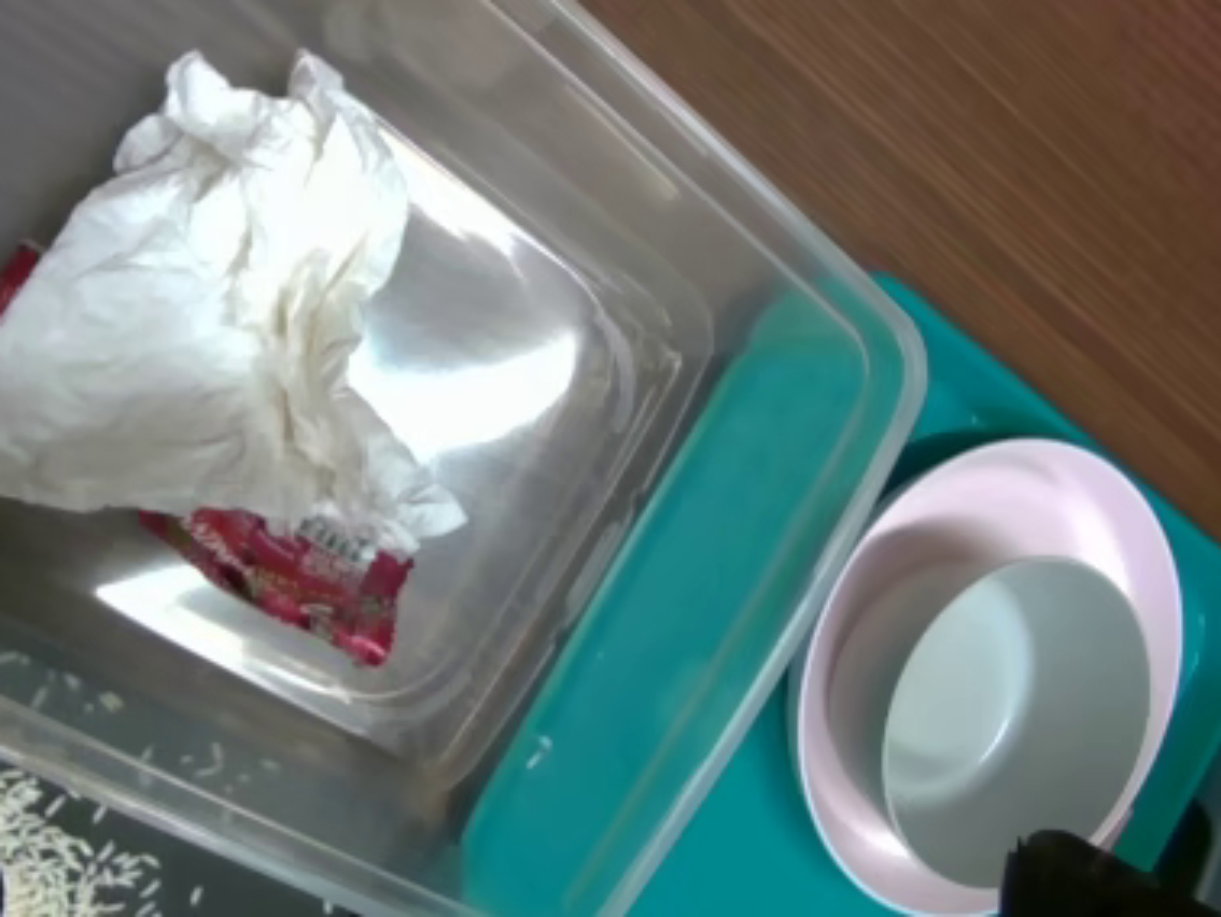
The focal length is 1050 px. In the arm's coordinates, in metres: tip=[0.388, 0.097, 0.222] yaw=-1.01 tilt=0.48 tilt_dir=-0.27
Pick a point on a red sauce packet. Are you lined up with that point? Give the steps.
Red sauce packet: at (311, 576)
Going straight down, the gripper lands at: (237, 533)
Gap right in the image ≈ 0.019 m
Gap up in the image ≈ -0.013 m
Image right, in the arm's axes = (cos(yaw), sin(yaw)) = (cos(-1.01), sin(-1.01)) = (0.532, -0.847)
Image up, in the arm's axes = (-sin(yaw), cos(yaw)) = (0.847, 0.532)
Move = gap right × image right + gap up × image up = 0.019 × (0.532, -0.847) + (-0.013) × (0.847, 0.532) = (-0.001, -0.023) m
Target = tip + move = (0.388, 0.097) + (-0.001, -0.023) = (0.387, 0.074) m
Length of the move = √((-0.001)² + (-0.023)²) = 0.023 m
Lined up (within 0.02 m)? 0.023 ≥ 0.02, so no
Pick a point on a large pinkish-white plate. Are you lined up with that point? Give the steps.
Large pinkish-white plate: at (1028, 498)
Going straight down, the gripper lands at: (237, 533)
Gap right in the image ≈ 0.296 m
Gap up in the image ≈ -0.006 m, ignoring height (the point only appears above the landing spot because of the viewpoint)
Image right, in the arm's axes = (cos(yaw), sin(yaw)) = (cos(-1.01), sin(-1.01)) = (0.532, -0.847)
Image up, in the arm's axes = (-sin(yaw), cos(yaw)) = (0.847, 0.532)
Move = gap right × image right + gap up × image up = 0.296 × (0.532, -0.847) + (-0.006) × (0.847, 0.532) = (0.152, -0.254) m
Target = tip + move = (0.388, 0.097) + (0.152, -0.254) = (0.540, -0.157) m
Length of the move = √(0.152² + (-0.254)²) = 0.296 m
Lined up (within 0.02 m)? 0.296 ≥ 0.02, so no
